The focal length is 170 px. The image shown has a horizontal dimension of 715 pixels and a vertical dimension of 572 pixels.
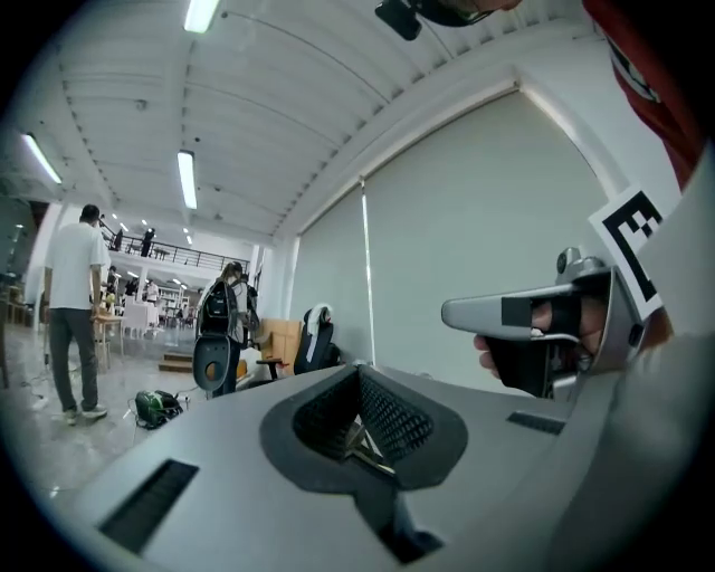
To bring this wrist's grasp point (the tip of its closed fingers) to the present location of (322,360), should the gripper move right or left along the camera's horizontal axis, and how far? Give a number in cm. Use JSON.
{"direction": "left", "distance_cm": 31.7}

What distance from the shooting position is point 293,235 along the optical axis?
11.339ft

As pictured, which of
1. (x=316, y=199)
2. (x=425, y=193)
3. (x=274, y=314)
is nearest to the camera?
(x=425, y=193)

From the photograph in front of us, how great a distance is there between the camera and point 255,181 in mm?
2349

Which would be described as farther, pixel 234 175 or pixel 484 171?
pixel 234 175

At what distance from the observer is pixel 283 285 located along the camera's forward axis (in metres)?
3.317

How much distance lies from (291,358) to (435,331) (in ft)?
7.006

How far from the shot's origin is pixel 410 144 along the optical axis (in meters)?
1.479

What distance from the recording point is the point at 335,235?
2.381 m

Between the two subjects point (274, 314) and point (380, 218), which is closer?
point (380, 218)

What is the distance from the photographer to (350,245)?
6.850ft

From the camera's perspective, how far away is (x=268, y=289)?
3808 mm

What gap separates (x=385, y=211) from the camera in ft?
5.584

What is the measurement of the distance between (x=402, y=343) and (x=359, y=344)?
0.554 meters

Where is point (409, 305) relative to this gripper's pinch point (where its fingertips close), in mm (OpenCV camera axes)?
(422, 121, 1238)

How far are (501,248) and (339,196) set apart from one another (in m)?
2.225

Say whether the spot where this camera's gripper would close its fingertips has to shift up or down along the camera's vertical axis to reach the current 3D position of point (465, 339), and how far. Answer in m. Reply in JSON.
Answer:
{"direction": "down", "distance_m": 0.299}

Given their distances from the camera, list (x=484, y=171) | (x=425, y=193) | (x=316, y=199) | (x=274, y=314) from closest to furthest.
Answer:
(x=484, y=171)
(x=425, y=193)
(x=316, y=199)
(x=274, y=314)

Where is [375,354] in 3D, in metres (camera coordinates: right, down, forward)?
(0.176, 0.662, 1.513)

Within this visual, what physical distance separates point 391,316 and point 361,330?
41.5 centimetres

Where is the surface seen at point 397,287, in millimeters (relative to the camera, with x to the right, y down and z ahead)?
(354, 29, 1471)

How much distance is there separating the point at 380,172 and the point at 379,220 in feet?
2.281

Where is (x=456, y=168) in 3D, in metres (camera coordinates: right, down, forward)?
(0.831, -0.977, 1.131)

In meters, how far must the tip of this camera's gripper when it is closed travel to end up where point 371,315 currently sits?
1.565

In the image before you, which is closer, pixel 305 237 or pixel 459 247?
pixel 459 247

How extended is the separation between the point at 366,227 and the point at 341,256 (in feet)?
1.745

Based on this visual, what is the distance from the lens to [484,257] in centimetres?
96.1
